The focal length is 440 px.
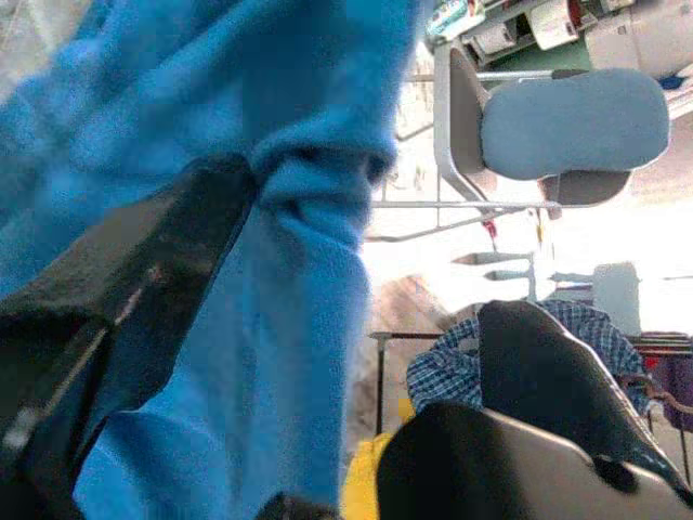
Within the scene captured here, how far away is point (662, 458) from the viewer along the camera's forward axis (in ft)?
0.203

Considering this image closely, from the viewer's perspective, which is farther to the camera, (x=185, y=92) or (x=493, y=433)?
(x=185, y=92)

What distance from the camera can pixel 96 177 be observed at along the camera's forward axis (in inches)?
4.00

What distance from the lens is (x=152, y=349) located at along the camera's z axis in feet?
0.203

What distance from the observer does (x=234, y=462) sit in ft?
0.342

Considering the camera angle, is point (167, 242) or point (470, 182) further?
point (470, 182)

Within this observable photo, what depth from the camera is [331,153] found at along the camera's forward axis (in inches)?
3.20

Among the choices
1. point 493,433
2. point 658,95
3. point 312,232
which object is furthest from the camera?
point 658,95

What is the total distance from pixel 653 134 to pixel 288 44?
3.494 feet

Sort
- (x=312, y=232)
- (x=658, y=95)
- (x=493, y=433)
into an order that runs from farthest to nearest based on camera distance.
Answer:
(x=658, y=95)
(x=312, y=232)
(x=493, y=433)

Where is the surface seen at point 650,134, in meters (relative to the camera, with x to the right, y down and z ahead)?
(0.635, -0.249, 0.908)

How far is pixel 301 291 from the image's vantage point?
8.5 cm

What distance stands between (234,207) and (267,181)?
11 millimetres

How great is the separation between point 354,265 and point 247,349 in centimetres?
3.5

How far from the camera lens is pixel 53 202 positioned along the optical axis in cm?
10.2

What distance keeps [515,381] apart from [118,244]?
0.073 metres

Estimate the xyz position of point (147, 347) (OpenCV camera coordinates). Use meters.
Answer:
(-0.028, 0.013, 0.061)

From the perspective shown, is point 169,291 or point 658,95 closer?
point 169,291

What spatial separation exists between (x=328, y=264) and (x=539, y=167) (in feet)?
3.507

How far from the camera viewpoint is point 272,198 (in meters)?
0.083

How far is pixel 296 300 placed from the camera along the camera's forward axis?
3.37 inches

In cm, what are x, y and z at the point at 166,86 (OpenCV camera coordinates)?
(-4.0, -3.7, 9.5)

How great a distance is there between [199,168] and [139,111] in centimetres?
3.1
